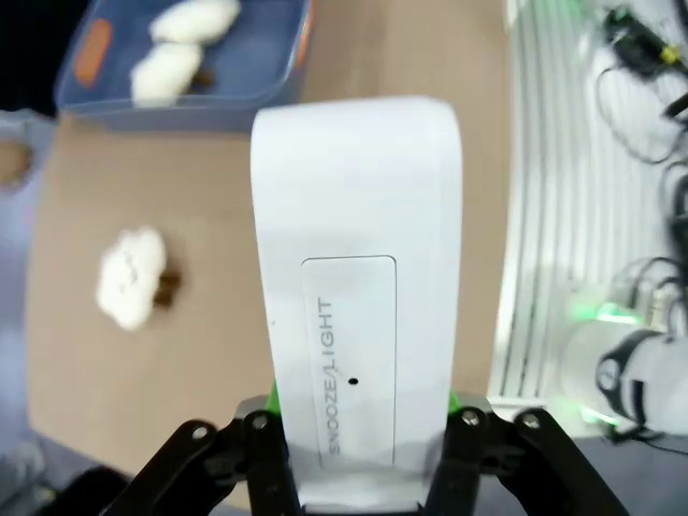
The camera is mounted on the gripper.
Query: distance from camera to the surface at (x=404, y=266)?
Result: It's 88 millimeters away.
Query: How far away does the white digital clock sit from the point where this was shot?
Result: 88 millimeters or so.
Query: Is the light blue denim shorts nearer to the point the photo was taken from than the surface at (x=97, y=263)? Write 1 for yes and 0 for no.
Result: I can't spot any light blue denim shorts.
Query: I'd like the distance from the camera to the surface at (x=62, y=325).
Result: Roughly 407 millimeters.
